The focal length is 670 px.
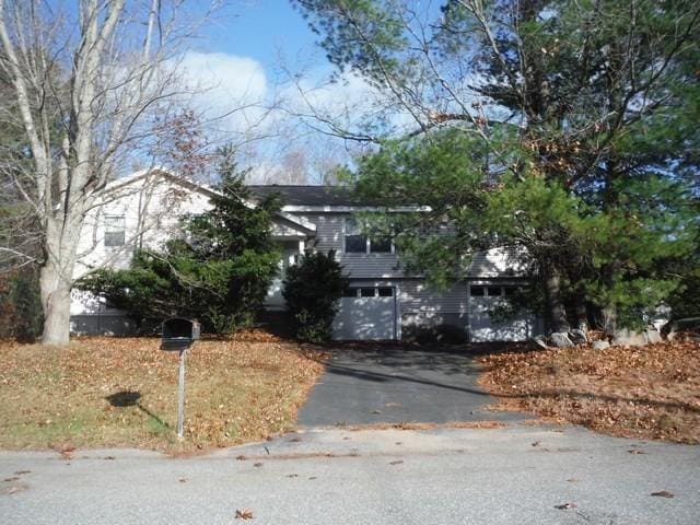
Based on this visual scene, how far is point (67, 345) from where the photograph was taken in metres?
15.4

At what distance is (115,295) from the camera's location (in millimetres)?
20125

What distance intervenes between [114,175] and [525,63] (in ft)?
33.0

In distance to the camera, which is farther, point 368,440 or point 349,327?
point 349,327

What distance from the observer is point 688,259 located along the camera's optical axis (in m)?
14.1

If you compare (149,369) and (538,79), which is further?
(538,79)

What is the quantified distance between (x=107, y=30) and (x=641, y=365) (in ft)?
46.1

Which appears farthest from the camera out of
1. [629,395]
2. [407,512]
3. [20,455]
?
[629,395]

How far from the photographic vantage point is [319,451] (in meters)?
8.73

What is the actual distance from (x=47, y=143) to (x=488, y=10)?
1070 centimetres

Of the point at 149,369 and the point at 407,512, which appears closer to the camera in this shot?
the point at 407,512

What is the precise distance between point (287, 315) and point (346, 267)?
311cm

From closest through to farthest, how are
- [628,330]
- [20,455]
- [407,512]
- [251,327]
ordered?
[407,512] < [20,455] < [628,330] < [251,327]

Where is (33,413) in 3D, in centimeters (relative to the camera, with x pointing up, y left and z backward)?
(-231, 484, -1022)

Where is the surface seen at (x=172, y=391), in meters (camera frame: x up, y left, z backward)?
(-2.22, 3.07, -11.57)

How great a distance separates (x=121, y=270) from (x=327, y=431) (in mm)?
11723

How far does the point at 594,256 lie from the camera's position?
13.0 m

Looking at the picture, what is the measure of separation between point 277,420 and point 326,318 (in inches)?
405

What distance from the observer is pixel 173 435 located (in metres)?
9.23

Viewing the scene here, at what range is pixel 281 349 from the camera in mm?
18312

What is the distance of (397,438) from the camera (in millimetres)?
9391

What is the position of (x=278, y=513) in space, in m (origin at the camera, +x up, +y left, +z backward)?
(-2.18, 0.62, -5.82)

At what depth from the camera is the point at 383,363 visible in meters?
16.8
